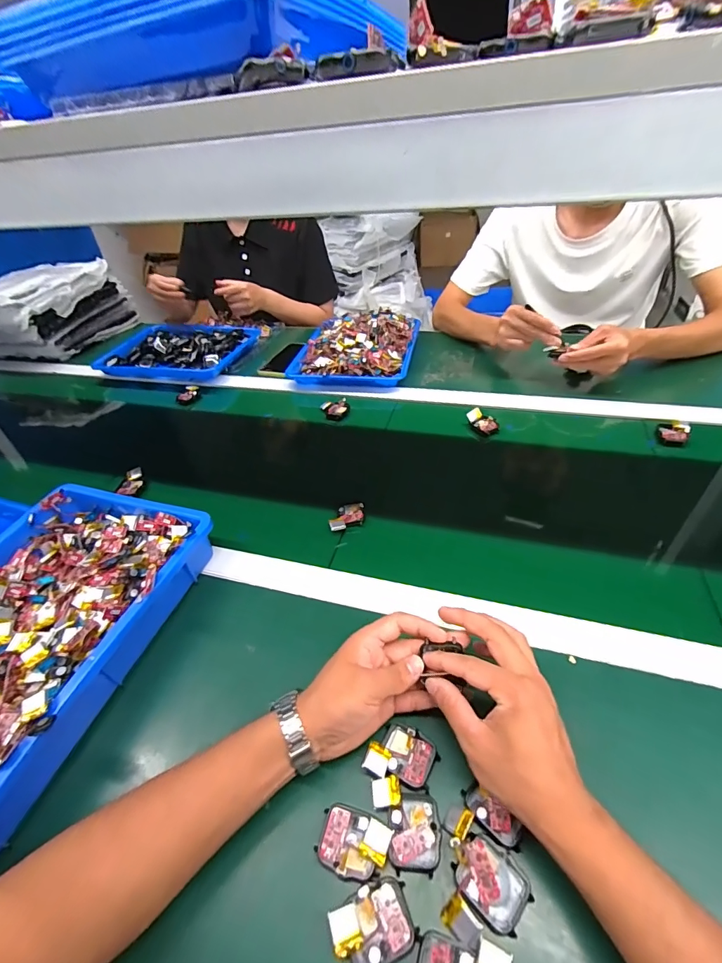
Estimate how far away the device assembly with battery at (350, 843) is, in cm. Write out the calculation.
Opposite edges: (364, 812), (344, 880)
True size ~ 5.2 cm
Size in pixels = sqrt((364 - 344)**2 + (880 - 812)**2) = 71 px
Focal length ~ 410 px
Depth = focal length * true size / size in pixels = 410 * 5.2 / 71 = 30.0 cm
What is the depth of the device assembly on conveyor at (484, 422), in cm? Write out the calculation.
Opposite edges: (467, 412), (497, 433)
True size ~ 6.1 cm
Size in pixels = sqrt((497 - 467)**2 + (433 - 412)**2) = 37 px
Depth = focal length * true size / size in pixels = 410 * 6.1 / 37 = 67.6 cm
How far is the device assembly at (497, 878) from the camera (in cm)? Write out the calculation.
Opposite edges: (460, 845), (521, 917)
True size ~ 6.5 cm
Size in pixels = sqrt((521 - 460)**2 + (917 - 845)**2) = 94 px
Depth = focal length * true size / size in pixels = 410 * 6.5 / 94 = 28.4 cm
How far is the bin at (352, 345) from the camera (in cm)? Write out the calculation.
Opposite edges: (290, 363), (410, 363)
True size ~ 26.5 cm
Size in pixels = 410 - 290 = 120 px
Depth = focal length * true size / size in pixels = 410 * 26.5 / 120 = 90.5 cm
